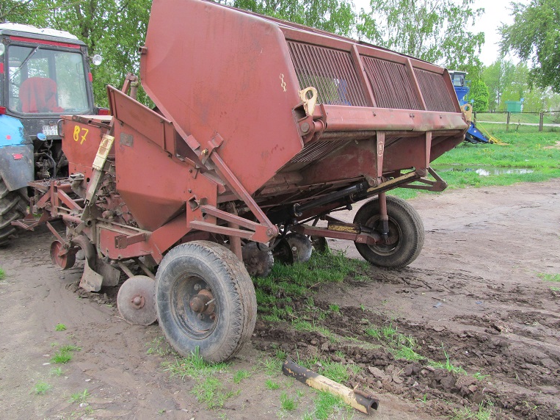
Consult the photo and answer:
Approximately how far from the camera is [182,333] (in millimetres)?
3545

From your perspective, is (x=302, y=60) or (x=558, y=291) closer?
(x=302, y=60)

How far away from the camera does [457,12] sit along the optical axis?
2401 cm

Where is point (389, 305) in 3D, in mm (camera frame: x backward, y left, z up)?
(-4537, -1024, -897)

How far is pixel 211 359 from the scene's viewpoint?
3362 millimetres

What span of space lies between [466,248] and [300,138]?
176 inches

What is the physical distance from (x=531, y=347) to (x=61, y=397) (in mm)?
3289

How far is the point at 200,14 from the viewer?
11.3 ft

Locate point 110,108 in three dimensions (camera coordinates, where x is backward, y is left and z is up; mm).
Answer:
(-4000, 1388, 833)

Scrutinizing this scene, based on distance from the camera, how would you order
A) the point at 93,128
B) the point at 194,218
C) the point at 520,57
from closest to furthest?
the point at 194,218 → the point at 93,128 → the point at 520,57

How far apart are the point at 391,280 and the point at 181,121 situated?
291 cm

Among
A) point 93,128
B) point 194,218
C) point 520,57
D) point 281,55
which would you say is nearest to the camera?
point 281,55

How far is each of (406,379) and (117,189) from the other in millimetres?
2698

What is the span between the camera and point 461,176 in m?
12.8

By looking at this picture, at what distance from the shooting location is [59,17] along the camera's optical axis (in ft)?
40.0

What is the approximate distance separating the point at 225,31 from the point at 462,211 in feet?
22.9

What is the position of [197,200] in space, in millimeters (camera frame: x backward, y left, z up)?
(-3553, 599, 67)

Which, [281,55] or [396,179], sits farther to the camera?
[396,179]

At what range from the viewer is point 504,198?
10171 millimetres

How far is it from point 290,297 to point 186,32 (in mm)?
2552

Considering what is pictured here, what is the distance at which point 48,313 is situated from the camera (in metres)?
4.42

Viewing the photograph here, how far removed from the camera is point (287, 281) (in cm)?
519

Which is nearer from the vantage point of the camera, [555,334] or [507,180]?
[555,334]
